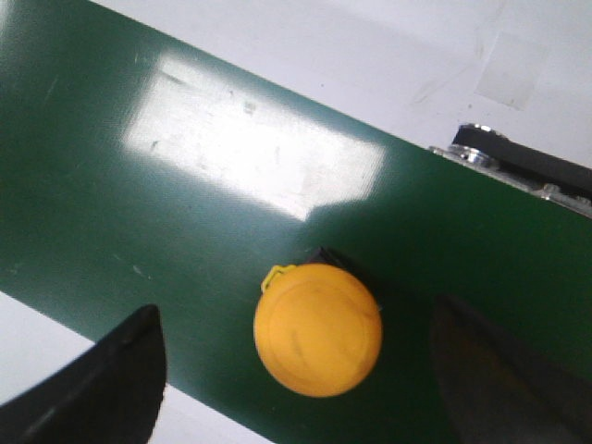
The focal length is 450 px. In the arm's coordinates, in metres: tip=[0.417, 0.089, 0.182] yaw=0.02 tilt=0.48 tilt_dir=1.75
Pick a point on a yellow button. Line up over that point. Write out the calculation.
Yellow button: pixel (317, 316)
Going straight down, the gripper lands at: (308, 328)
Gap right in the picture ≈ 0.003 m
Gap up in the picture ≈ 0.003 m
Picture right, in the arm's axes = (cos(yaw), sin(yaw)) = (cos(0.02), sin(0.02)) = (1.000, 0.020)
Picture up, in the arm's axes = (-sin(yaw), cos(yaw)) = (-0.020, 1.000)
Move = gap right × picture right + gap up × picture up = 0.003 × (1.000, 0.020) + 0.003 × (-0.020, 1.000) = (0.003, 0.003) m
New position = tip + move = (0.417, 0.089) + (0.003, 0.003) = (0.420, 0.092) m
Distance to move = √(0.003² + 0.003²) = 0.004 m
Lined up before the move (within 0.02 m)? 0.004 < 0.02, so yes
